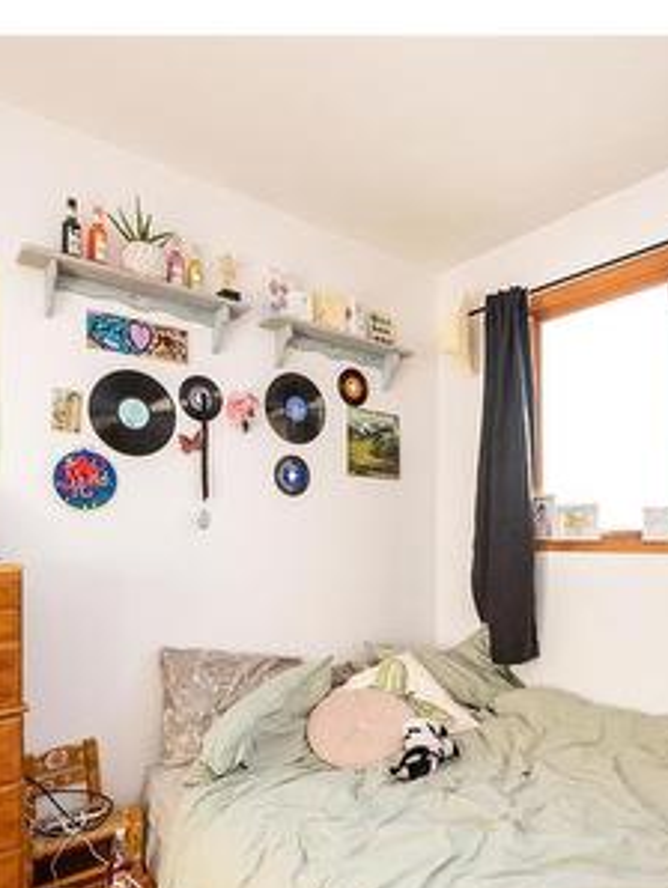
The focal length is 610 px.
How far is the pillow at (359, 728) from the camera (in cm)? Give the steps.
Edge pixels: (308, 717), (413, 717)
True size ≈ 36.9 cm
Size in the image = 413 - 308 = 105 px
Depth = focal length × true size / size in the image = 610 × 36.9 / 105 = 214.4 cm
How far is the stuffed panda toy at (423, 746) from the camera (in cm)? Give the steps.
Edge pixels: (398, 753), (458, 753)
True size ≈ 19.6 cm
Size in the image = 458 - 398 = 60 px
Depth = focal length × true size / size in the image = 610 × 19.6 / 60 = 199.3 cm
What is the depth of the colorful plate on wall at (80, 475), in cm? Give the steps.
Edge pixels: (51, 479), (118, 479)
True size ≈ 22.8 cm
Size in the image = 118 - 51 = 67 px
Depth = focal length × true size / size in the image = 610 × 22.8 / 67 = 207.6 cm
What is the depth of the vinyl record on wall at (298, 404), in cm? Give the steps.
Edge pixels: (294, 372), (294, 445)
True size ≈ 31.1 cm
Size in the image = 445 - 372 = 73 px
Depth = focal length × true size / size in the image = 610 × 31.1 / 73 = 259.9 cm
